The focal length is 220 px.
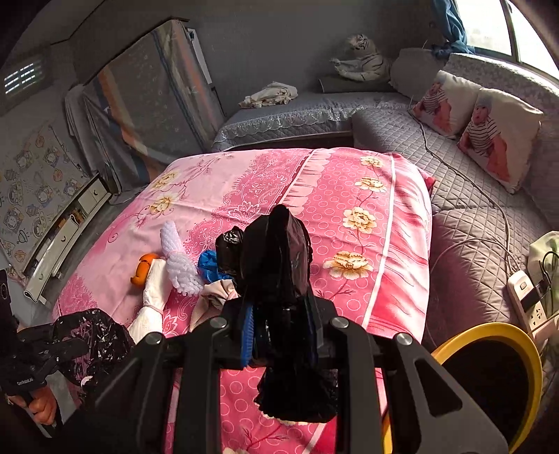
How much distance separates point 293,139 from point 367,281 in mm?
1284

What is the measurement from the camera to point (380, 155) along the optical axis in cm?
42.0

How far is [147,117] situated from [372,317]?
7.877 ft

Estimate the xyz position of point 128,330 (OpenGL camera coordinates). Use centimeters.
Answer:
(-19.6, -13.5, -20.6)

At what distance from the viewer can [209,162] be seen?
0.575 meters

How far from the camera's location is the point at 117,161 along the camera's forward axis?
2.037m

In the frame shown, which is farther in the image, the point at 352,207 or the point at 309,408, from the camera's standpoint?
the point at 352,207

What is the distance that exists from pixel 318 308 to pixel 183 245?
325 mm

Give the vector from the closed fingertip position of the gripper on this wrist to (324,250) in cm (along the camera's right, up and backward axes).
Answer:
(5.6, 0.8, -13.6)

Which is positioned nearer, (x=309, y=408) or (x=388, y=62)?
(x=309, y=408)

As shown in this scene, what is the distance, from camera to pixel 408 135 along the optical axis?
75.6 centimetres

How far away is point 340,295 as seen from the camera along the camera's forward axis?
0.721 feet

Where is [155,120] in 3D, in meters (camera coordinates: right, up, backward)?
(-1.248, 1.078, -1.716)

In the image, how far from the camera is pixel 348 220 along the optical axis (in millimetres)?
294

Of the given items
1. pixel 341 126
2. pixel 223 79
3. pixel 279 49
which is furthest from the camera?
pixel 223 79

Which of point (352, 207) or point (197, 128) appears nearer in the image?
point (352, 207)

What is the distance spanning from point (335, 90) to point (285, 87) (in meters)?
0.456

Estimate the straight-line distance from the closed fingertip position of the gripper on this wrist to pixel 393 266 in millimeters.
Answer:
179

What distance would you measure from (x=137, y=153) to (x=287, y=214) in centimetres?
262.1

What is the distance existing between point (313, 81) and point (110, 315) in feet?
7.645

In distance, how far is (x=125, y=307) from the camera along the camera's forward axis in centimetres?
27.4

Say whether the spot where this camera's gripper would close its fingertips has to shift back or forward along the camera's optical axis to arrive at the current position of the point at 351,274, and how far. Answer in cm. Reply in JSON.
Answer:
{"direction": "forward", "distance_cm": 10.5}

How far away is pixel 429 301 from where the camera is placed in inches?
15.71

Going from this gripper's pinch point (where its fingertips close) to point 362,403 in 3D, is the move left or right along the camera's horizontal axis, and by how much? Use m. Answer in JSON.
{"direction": "right", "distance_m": 0.021}

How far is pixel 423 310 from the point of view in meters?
0.227

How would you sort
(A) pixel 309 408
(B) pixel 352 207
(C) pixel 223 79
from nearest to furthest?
(A) pixel 309 408 < (B) pixel 352 207 < (C) pixel 223 79

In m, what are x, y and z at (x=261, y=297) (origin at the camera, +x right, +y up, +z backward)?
(-0.008, -0.031, -0.092)
